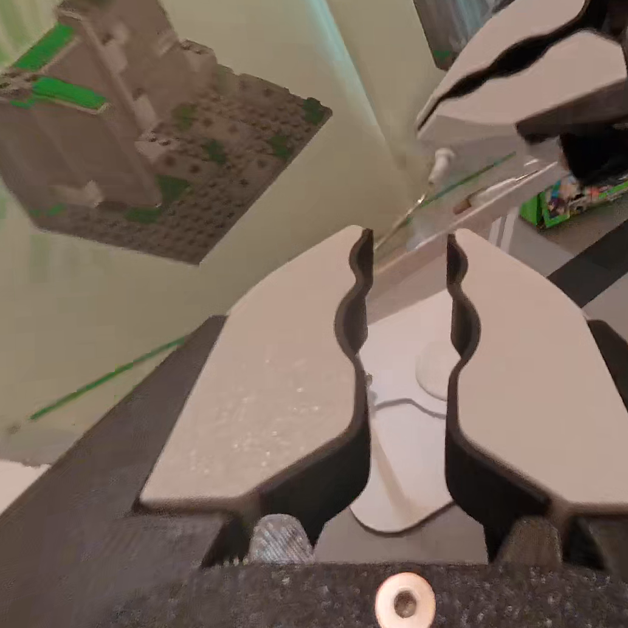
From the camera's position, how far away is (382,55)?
0.699 ft

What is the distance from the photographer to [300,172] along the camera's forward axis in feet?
0.656

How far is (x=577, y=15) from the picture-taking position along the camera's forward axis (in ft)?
0.504

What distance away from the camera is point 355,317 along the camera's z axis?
10.3 cm

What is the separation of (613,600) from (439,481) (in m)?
0.292

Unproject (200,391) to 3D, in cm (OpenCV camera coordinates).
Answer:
(-1.6, 1.1, 8.3)

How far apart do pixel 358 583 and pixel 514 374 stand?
1.63 inches

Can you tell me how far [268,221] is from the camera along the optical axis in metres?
0.202

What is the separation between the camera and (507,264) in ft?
0.337

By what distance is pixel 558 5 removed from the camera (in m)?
0.160

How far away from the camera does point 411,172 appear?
228mm

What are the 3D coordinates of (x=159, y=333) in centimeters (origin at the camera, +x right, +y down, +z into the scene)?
(-5.5, 0.5, 20.5)

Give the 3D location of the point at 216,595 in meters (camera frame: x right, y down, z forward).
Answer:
(-0.009, 0.028, 0.055)

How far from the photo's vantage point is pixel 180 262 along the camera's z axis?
200 mm
